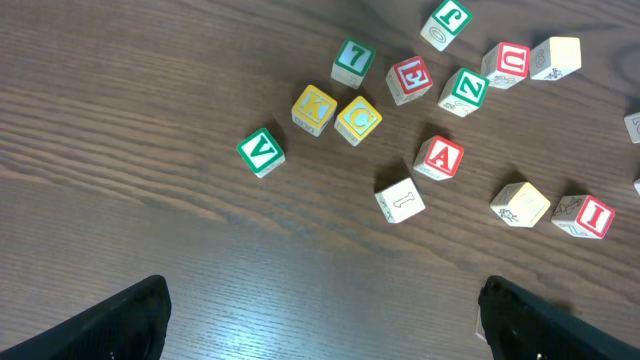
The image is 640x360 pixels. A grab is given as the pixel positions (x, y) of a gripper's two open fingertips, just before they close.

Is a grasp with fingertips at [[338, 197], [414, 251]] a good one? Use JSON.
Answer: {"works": false, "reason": "slips"}

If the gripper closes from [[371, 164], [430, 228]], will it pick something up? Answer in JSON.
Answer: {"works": true}

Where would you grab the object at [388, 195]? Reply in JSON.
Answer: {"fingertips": [[370, 213], [419, 189]]}

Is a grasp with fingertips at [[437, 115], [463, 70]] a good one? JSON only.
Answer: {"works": true}

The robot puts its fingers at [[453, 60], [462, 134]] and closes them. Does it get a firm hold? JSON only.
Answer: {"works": true}

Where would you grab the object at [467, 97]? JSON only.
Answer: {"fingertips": [[433, 84], [482, 108]]}

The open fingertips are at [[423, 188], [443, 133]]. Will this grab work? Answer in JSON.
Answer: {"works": true}

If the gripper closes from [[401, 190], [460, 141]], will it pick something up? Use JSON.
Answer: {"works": false, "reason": "blocked"}

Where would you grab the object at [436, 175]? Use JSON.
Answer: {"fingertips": [[408, 147], [457, 173]]}

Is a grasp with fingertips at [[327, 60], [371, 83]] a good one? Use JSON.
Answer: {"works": true}

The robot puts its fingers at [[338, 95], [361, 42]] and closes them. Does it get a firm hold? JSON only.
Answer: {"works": true}

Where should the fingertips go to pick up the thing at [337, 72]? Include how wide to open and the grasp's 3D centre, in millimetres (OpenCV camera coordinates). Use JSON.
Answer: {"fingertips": [[327, 56], [375, 81]], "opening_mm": 52, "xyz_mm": [28, -107, 311]}

